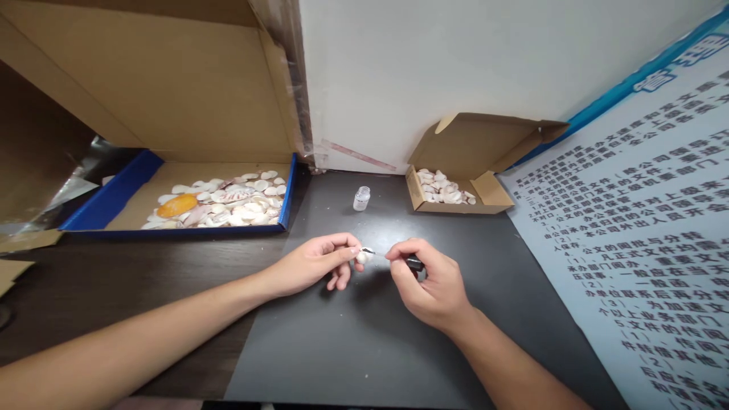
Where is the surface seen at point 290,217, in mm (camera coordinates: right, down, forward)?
(-116, 32, 305)

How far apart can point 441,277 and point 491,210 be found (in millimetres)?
278

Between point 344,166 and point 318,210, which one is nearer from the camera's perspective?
point 318,210

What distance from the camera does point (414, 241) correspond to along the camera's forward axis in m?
0.171

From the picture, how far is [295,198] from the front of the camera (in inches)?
13.13

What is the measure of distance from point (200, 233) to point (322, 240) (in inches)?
8.10

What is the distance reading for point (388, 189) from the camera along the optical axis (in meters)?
0.373

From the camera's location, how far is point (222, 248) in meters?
0.260

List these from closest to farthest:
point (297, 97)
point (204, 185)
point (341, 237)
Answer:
point (341, 237) → point (297, 97) → point (204, 185)

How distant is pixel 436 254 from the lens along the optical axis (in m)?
0.165

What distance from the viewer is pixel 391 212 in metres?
0.335

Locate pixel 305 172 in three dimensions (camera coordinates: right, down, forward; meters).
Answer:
(-0.113, -0.086, 0.376)

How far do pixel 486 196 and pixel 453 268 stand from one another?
294mm

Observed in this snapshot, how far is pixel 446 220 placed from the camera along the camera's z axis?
0.335 metres

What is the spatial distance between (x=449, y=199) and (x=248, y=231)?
0.357 m

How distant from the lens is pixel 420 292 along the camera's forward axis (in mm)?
161

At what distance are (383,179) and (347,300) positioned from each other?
0.954 ft

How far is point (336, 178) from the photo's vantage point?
1.231 feet

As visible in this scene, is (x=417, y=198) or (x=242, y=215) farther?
(x=417, y=198)

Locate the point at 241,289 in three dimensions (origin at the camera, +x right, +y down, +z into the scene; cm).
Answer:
(-11.7, 11.4, 17.8)

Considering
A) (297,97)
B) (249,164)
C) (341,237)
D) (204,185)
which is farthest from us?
(249,164)

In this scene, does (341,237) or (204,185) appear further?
(204,185)

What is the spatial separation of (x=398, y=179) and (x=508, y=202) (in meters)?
0.213
